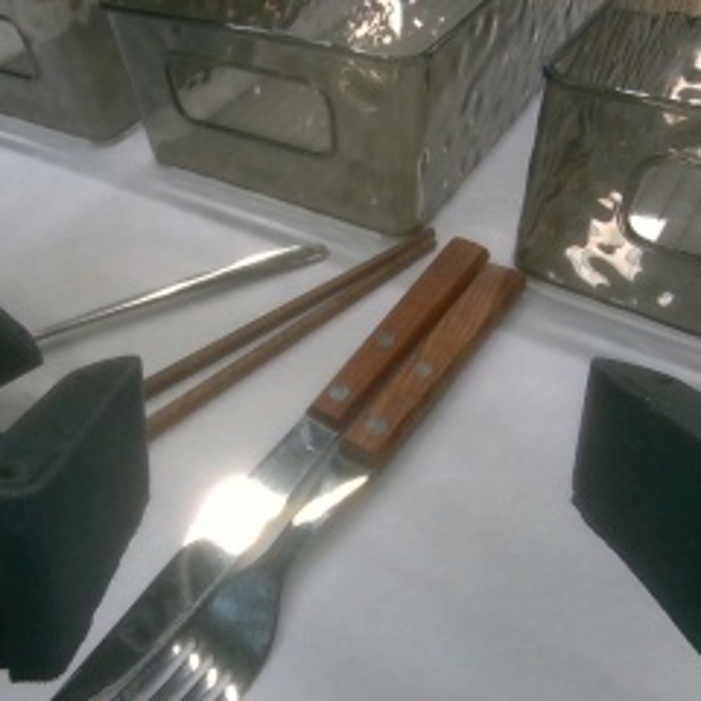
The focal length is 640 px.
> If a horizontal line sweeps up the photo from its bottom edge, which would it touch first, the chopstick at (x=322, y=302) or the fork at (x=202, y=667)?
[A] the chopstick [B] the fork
B
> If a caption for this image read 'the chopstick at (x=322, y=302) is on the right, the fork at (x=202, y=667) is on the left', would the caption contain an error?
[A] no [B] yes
A
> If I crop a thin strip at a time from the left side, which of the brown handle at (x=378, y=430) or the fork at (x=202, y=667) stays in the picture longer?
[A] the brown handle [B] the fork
A
